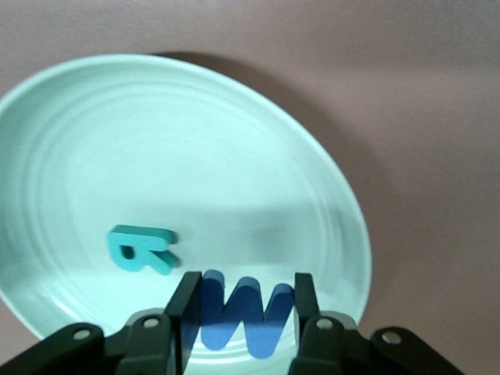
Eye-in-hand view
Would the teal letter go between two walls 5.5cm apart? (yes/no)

yes

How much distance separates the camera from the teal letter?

approx. 19.7cm

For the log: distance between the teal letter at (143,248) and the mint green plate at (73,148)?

approx. 6.3cm

